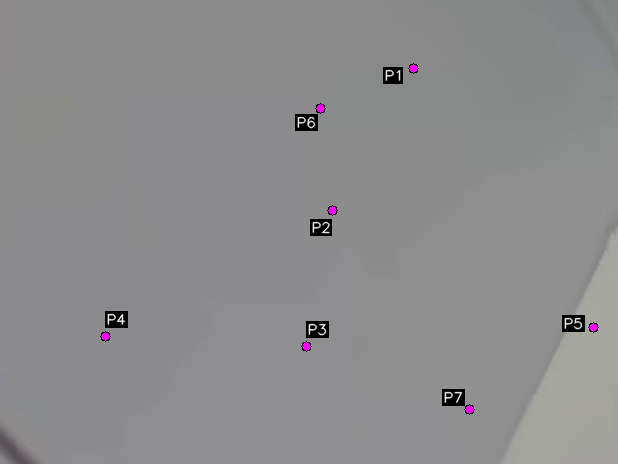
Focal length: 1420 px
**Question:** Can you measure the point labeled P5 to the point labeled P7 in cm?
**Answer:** 8 centimeters

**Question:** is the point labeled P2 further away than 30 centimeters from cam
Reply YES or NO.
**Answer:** YES

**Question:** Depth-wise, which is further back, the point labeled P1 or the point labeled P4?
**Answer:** the point labeled P1

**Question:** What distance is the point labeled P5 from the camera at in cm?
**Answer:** 58 centimeters

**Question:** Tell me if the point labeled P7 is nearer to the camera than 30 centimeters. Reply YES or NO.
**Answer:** NO

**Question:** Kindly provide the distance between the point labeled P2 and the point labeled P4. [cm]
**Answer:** 12 centimeters

